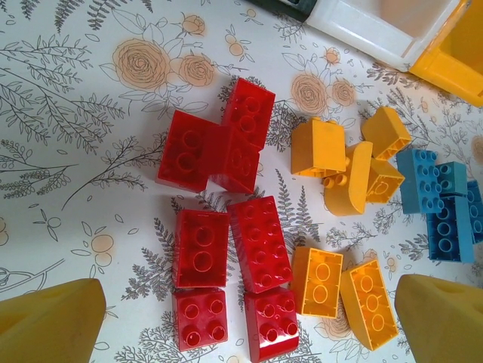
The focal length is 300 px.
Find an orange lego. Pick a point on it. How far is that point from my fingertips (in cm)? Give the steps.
Where the fingertips would meet: pixel (249, 289), depth ≈ 9.4 cm
Orange lego: pixel (318, 268), depth ≈ 22.3 cm
Ahead = object depth - fingertip depth = 22.3 - 9.4 = 12.9 cm
Right of the fingertips ≈ 5.4 cm
Down from the fingertips ≈ 3.1 cm
Straight-line distance = sqrt(ahead^2 + right^2 + down^2) = sqrt(12.9^2 + 5.4^2 + 3.1^2) = 14.3 cm
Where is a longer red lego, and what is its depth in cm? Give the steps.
Pixel: (266, 268)
Edge pixels: (249, 201), (270, 288)
Span in pixels = sqrt((270 - 249)^2 + (288 - 201)^2) = 89 px
Real span ≈ 6.2 cm
Distance from the camera = focal length * real span / span in pixels = 300 * 6.2 / 89 = 20.9 cm
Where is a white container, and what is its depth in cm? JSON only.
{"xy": [393, 30], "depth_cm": 26.6}
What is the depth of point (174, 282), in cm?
18.4
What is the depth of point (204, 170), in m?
0.19
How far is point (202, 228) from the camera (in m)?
0.19
